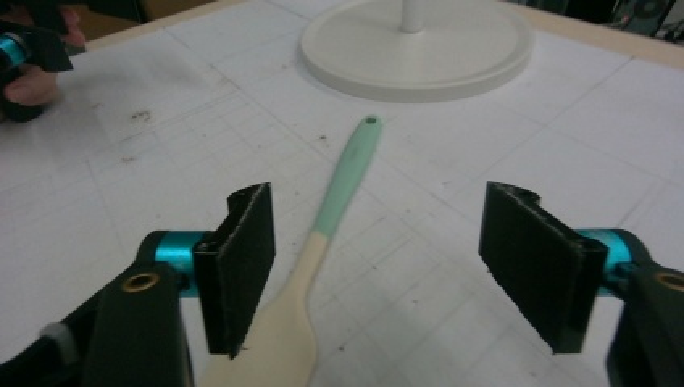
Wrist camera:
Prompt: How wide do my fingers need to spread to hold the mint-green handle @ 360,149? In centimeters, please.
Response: 1.7

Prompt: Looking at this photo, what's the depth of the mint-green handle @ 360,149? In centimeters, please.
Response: 22.6

